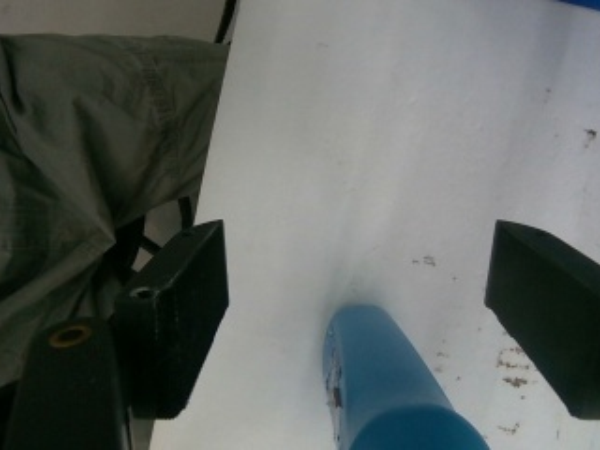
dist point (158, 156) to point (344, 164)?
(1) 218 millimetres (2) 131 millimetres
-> 1
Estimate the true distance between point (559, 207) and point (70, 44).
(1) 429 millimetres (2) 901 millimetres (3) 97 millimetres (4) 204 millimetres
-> 1
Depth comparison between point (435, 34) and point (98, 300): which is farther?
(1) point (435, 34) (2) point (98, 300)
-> 2
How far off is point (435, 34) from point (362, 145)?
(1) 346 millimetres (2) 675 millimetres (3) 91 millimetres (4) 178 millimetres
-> 3
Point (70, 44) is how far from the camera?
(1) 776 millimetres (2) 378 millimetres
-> 2
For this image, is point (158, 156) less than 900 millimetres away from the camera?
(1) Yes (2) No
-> 1
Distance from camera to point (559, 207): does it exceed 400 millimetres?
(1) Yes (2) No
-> 2
